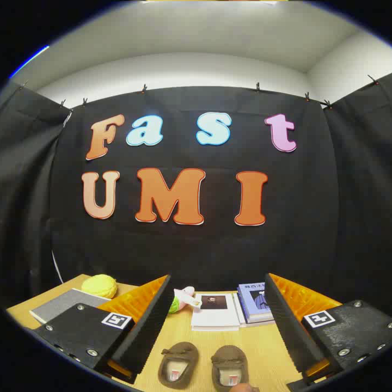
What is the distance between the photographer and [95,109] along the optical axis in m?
1.056

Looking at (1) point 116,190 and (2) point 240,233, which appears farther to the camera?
(1) point 116,190

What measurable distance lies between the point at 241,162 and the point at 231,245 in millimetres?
489

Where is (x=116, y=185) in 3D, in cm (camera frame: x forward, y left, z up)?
(94.7, 45.3, 6.8)

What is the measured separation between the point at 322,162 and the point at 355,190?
10.72 inches

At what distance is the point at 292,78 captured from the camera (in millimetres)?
1005

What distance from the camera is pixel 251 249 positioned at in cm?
83.7

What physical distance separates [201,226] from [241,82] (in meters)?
1.166

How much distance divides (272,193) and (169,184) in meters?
0.532

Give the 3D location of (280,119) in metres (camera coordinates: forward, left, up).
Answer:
(0.891, -0.487, 0.537)

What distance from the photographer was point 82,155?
3.310 feet

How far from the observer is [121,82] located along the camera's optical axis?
1.108 metres

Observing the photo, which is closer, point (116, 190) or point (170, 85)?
point (116, 190)

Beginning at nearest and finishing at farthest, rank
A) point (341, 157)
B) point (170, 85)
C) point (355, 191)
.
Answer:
point (355, 191) → point (341, 157) → point (170, 85)

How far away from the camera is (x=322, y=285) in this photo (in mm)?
746

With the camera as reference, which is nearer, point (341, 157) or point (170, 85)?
point (341, 157)

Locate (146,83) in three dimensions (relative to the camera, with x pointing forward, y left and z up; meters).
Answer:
(1.083, 0.424, 0.996)

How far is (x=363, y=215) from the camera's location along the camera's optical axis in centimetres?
61.6

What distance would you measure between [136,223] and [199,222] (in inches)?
13.42

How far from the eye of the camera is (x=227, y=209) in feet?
2.852

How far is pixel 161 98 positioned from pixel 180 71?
1.349 feet

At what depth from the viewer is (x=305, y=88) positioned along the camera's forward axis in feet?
3.233

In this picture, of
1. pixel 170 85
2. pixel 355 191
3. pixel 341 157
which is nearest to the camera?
pixel 355 191
